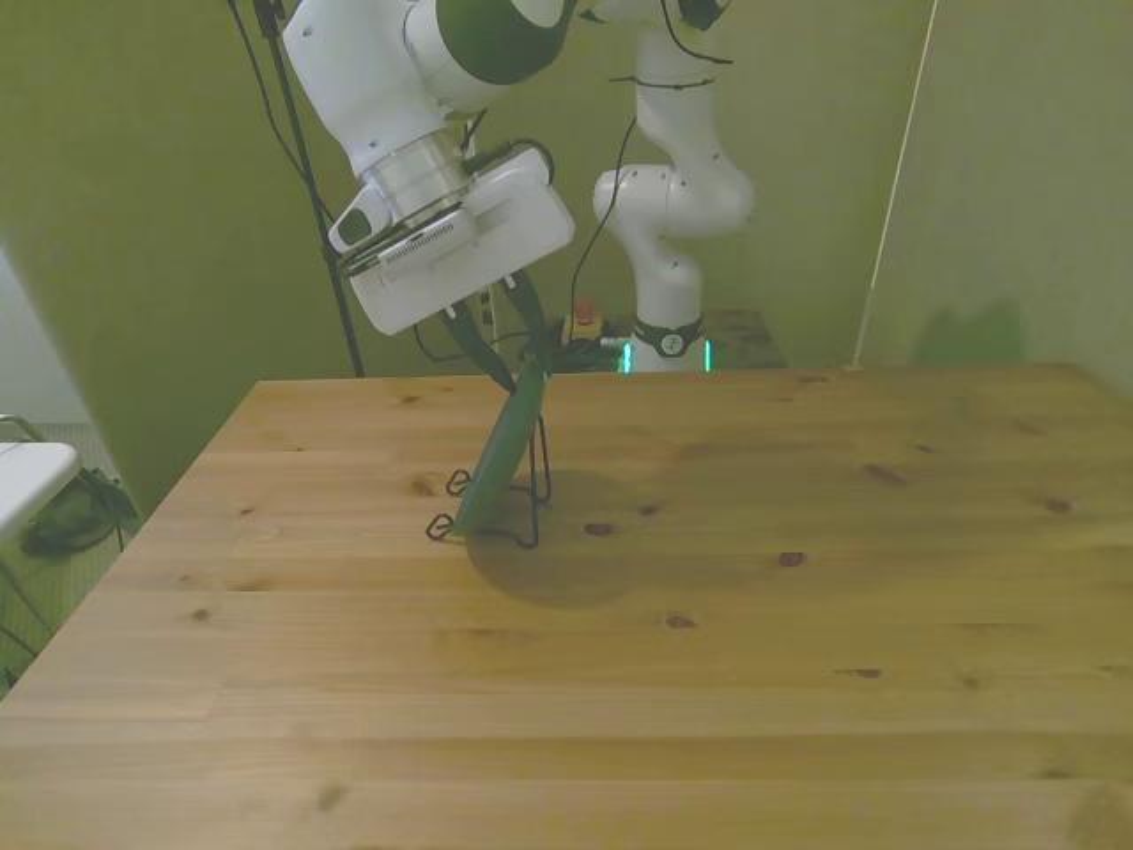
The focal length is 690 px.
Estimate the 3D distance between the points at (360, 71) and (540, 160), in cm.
14.8
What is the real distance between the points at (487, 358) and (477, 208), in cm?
13.4
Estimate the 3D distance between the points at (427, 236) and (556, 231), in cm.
11.0
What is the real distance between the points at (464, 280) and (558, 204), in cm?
10.3
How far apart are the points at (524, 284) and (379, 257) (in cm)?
12.6
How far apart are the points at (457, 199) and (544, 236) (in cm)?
7.7
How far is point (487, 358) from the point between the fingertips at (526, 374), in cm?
4.0
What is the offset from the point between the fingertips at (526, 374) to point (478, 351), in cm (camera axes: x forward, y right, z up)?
-1.6, -4.3, 2.0
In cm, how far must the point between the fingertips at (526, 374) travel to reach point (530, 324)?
5.3
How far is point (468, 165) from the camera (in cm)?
56.3
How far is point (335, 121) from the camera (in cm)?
52.9
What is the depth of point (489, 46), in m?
0.505
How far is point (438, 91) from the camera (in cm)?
56.6
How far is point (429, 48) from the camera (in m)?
0.537
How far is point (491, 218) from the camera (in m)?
0.569
